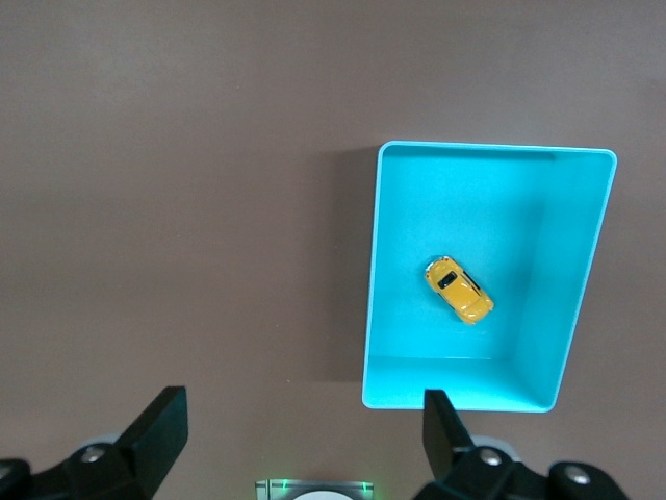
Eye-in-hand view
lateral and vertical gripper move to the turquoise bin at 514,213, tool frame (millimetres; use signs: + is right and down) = [+248, -68]
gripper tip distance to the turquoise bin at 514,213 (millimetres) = 450
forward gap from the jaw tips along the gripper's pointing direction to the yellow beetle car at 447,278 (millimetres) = 357
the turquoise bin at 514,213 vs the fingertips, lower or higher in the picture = higher
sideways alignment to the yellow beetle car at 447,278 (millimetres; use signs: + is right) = +160
